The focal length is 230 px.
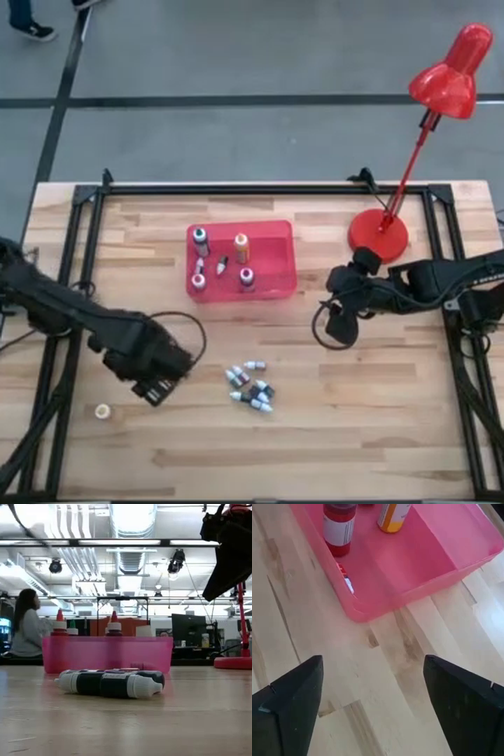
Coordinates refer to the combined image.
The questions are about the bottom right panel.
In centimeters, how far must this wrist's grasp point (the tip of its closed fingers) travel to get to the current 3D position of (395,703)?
14.2

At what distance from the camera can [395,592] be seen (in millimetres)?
283

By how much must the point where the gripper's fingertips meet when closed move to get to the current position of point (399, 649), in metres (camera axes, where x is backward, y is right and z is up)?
(-0.149, 0.023, -0.004)

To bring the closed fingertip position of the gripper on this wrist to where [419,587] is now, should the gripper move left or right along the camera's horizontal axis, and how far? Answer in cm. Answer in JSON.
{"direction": "right", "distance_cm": 3.7}

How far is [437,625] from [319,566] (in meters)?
0.161

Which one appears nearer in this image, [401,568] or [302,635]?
[302,635]

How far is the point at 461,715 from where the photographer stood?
80 millimetres

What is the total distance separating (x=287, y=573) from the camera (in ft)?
0.851

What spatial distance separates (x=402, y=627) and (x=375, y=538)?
0.419 feet

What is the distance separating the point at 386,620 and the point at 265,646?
0.136m

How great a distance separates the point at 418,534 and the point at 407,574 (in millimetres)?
70

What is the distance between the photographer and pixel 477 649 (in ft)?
0.924

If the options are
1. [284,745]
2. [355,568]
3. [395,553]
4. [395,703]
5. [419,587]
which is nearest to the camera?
[284,745]

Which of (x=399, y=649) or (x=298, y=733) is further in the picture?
(x=399, y=649)

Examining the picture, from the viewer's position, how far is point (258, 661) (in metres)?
0.220

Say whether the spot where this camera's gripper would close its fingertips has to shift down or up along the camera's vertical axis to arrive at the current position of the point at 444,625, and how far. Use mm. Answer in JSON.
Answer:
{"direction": "up", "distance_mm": 24}

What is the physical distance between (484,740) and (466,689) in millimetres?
15

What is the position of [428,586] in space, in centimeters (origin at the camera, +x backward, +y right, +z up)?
(-23.5, 5.0, 4.3)

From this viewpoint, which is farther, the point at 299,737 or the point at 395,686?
the point at 395,686

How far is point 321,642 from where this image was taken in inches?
9.51

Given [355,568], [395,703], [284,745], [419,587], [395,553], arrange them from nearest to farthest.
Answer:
[284,745]
[419,587]
[395,703]
[355,568]
[395,553]

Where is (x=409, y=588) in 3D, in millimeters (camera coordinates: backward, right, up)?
(-289, 38, 52)

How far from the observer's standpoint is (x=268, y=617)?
23.7 cm

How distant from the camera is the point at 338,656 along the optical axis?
0.241 metres

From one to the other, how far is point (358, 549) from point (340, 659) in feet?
0.475

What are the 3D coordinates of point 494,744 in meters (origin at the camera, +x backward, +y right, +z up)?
(-0.065, 0.032, -0.032)

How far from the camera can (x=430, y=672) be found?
101 millimetres
